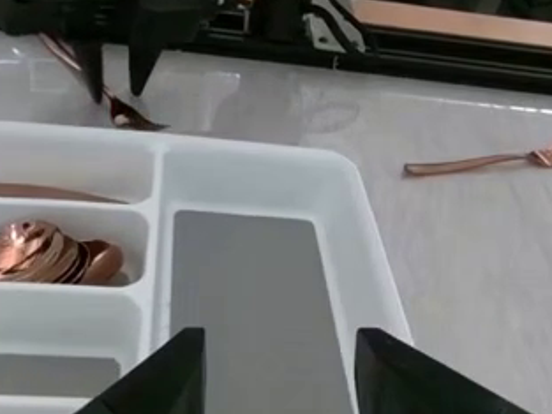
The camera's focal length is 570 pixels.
Operator: Tell me if the surface at (x=290, y=235) is nearer to the camera than 300mm. Return JSON.
Robot: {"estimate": false}
Operator: Along the viewing direction, how far away is the surface at (x=547, y=11)? [millimeters] Return JSON.
Robot: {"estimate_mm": 2157}
Operator: Can you see whether the surface at (x=147, y=101) or the surface at (x=134, y=270) is farther from the camera? Return JSON.
Robot: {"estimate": "surface at (x=147, y=101)"}
